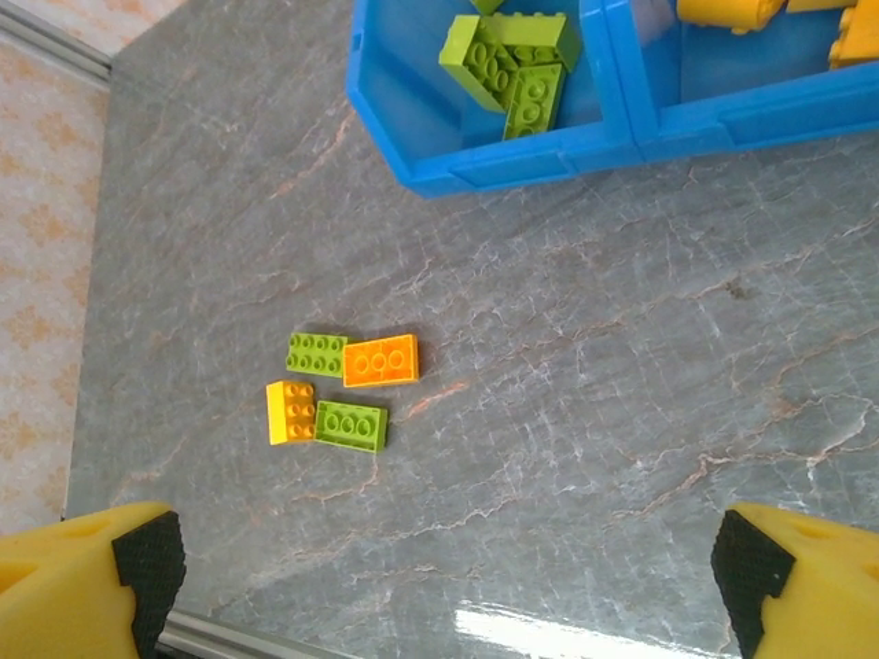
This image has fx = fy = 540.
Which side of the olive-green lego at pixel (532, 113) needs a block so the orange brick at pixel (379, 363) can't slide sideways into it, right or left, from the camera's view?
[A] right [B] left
[B]
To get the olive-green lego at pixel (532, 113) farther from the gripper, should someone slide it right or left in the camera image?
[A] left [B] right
[B]
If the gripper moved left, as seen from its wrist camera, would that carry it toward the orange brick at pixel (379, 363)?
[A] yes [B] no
[A]
